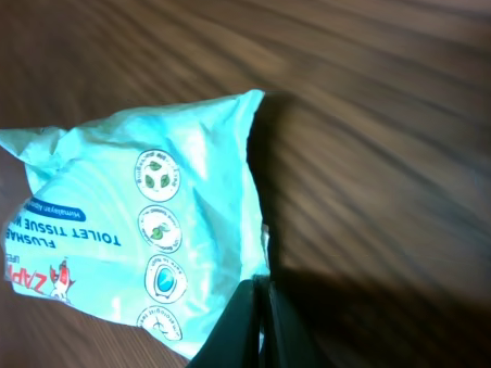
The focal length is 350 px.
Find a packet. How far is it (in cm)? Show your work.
Location: (131, 242)
Endpoints: (124, 110), (156, 336)
Size in pixels = √((156 − 124)² + (336 − 110)²) = 228 px
Physical size ≈ 6.8 cm
Depth = focal length × physical size ÷ size in pixels = 350 × 6.8 ÷ 228 = 10.4 cm
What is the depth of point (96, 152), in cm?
10.3
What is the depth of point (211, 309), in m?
0.09
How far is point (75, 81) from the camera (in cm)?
16.8
